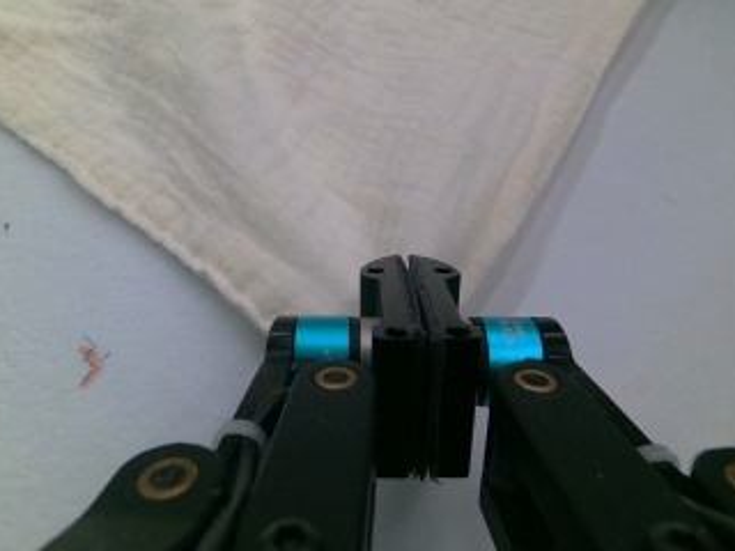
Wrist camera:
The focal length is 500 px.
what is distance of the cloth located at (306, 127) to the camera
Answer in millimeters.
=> It's 159 millimeters away.
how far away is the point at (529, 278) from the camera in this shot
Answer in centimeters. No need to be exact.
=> 13 centimeters from the camera.
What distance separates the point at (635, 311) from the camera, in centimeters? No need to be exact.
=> About 13 centimeters from the camera.
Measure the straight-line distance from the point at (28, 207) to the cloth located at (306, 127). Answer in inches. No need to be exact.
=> About 3 inches apart.
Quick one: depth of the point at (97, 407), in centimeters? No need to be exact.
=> Maybe 11 centimeters.
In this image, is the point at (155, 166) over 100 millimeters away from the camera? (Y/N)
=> Y
